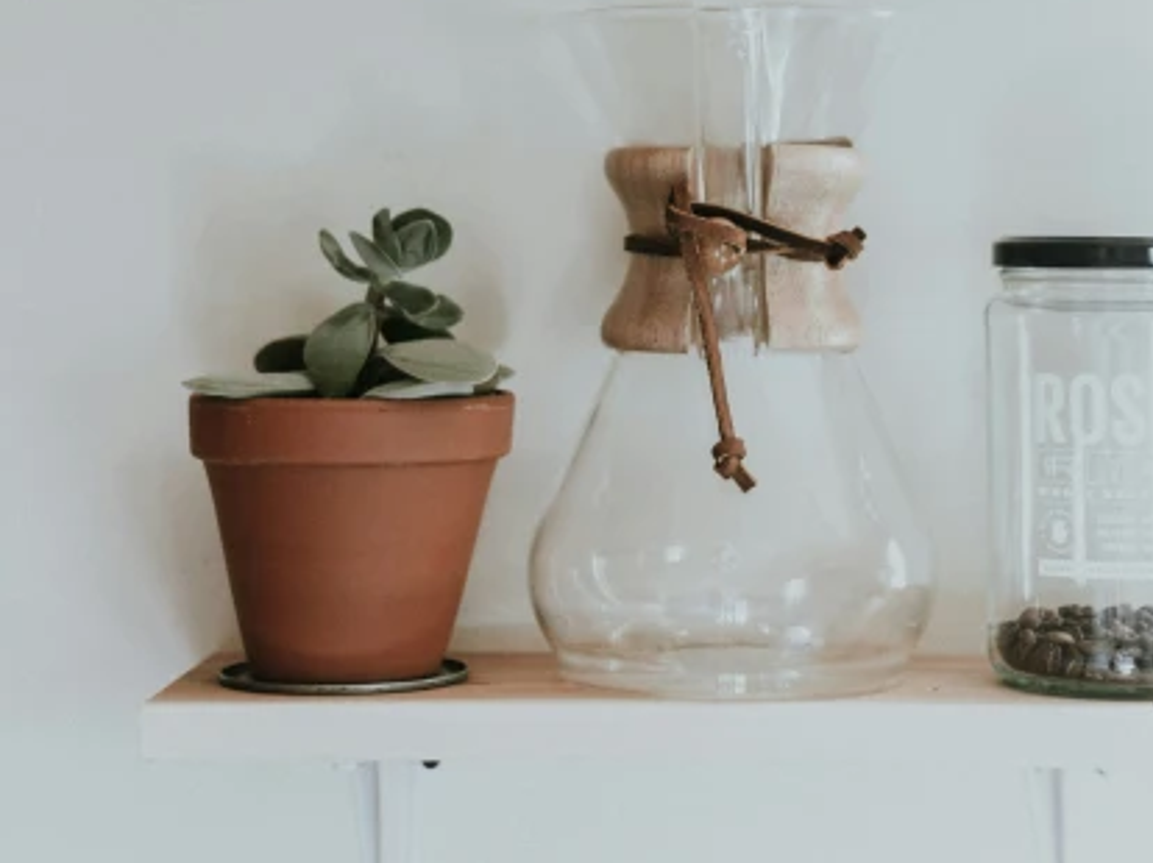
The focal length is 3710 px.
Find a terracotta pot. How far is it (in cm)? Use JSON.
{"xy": [349, 527], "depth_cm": 119.7}
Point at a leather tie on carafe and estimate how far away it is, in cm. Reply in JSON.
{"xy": [719, 257], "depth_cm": 121.4}
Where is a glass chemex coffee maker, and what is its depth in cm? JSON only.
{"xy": [731, 377], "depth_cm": 122.0}
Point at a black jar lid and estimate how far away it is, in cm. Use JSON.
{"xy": [1115, 254], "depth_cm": 120.5}
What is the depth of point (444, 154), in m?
1.328
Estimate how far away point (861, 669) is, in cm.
120.5
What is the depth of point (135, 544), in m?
1.315
